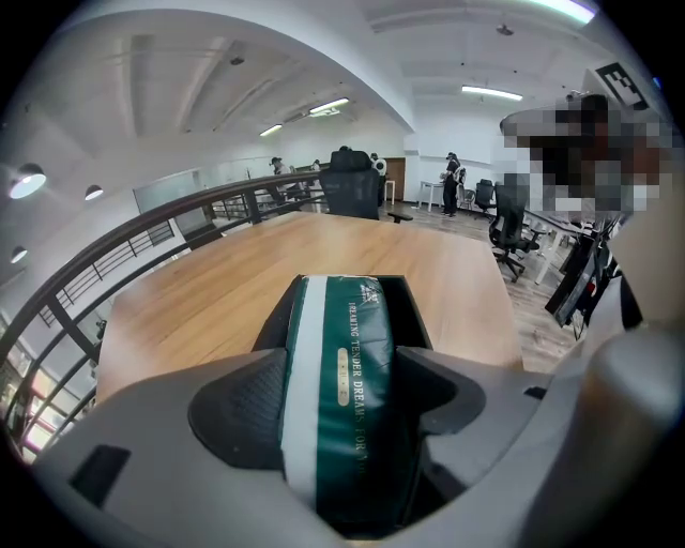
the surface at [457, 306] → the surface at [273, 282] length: 0.4 m
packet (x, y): [345, 381]
